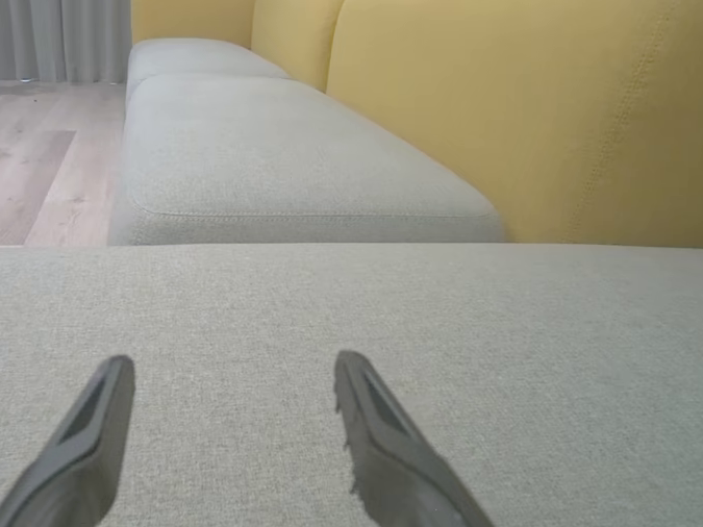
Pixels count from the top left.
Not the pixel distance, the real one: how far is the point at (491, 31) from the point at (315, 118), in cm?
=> Straight line: 33.2 centimetres.
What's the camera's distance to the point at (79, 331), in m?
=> Depth: 0.303 metres.
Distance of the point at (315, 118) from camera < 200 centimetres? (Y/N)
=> Y
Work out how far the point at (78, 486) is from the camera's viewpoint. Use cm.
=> Somewhere near 6.5 centimetres.
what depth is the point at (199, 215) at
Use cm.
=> Close to 63.6 centimetres.
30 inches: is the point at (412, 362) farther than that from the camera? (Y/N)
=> N
